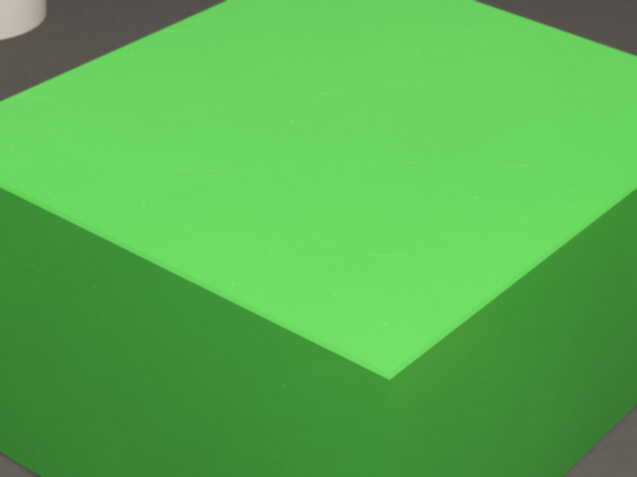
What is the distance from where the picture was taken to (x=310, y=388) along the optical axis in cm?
36.0

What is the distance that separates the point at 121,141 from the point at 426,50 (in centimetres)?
10.5

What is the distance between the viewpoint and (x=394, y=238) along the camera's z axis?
390 millimetres

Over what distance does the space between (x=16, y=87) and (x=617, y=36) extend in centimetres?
26.0

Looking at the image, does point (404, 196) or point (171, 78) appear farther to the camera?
point (171, 78)

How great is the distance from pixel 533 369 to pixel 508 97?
8.8 centimetres

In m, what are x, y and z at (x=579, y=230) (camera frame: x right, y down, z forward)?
(0.064, -0.002, 0.399)

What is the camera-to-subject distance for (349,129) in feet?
1.429

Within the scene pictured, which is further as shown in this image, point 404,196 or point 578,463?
point 578,463

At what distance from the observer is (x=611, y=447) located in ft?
1.537

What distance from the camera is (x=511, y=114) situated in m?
0.449

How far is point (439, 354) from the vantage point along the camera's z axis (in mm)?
359

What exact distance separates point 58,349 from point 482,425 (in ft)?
0.357

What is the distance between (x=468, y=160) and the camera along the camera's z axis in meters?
0.425

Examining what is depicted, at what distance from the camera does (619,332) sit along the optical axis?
449 mm

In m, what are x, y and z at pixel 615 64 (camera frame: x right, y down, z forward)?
(0.087, -0.051, 0.479)

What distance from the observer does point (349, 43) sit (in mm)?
482

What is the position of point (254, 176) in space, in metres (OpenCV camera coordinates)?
(-0.016, -0.016, 0.412)

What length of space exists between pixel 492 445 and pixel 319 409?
0.062 metres

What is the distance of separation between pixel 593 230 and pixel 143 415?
0.120 metres
